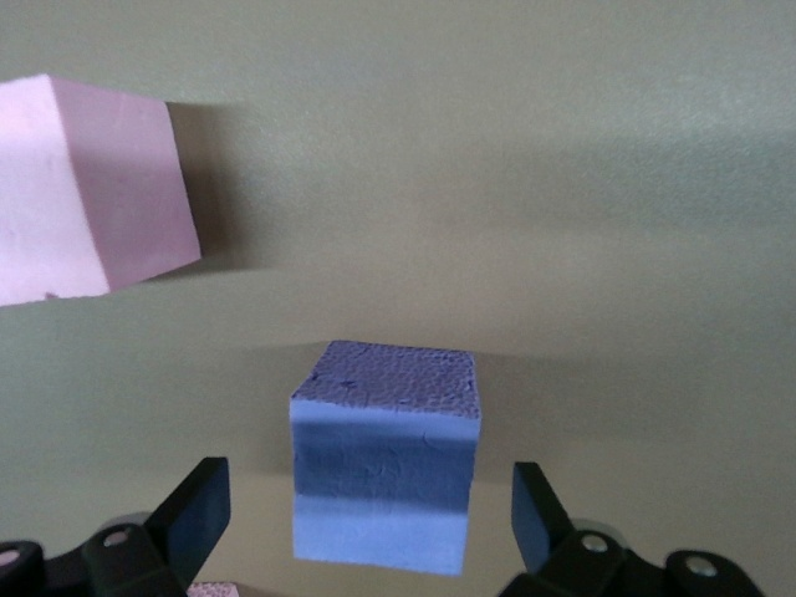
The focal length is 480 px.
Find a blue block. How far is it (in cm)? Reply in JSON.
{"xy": [384, 470], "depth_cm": 15.6}
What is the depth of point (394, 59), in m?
0.176
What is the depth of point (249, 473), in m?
0.231
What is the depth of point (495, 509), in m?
0.223
